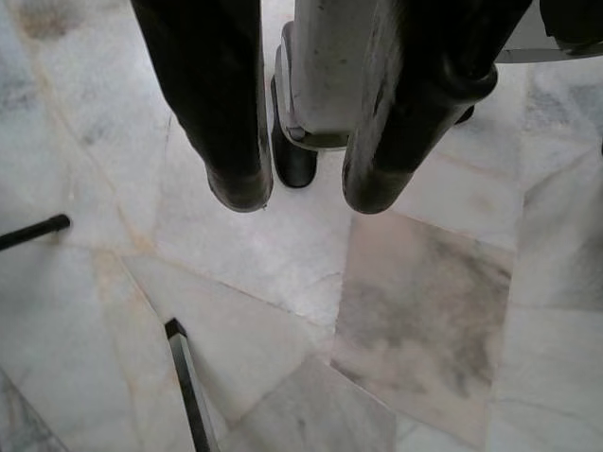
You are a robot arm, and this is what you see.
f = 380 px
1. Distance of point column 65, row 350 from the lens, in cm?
59.5 centimetres
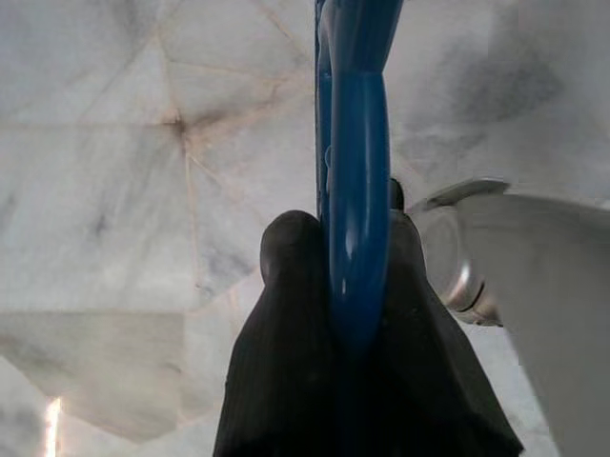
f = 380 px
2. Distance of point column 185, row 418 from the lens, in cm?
72.1 centimetres
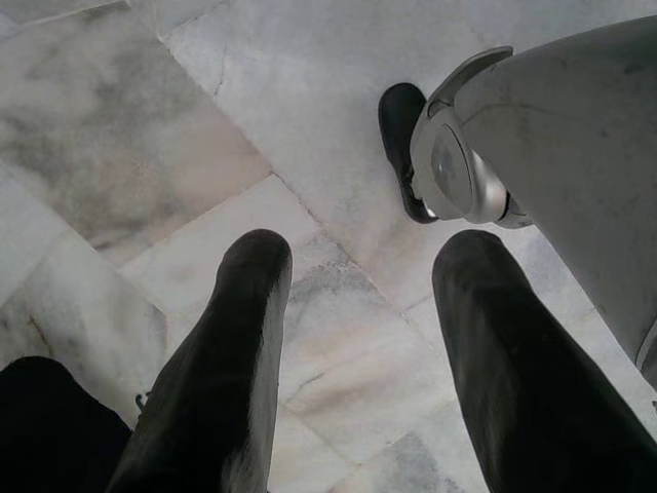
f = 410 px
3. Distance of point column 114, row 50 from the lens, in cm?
55.0 centimetres
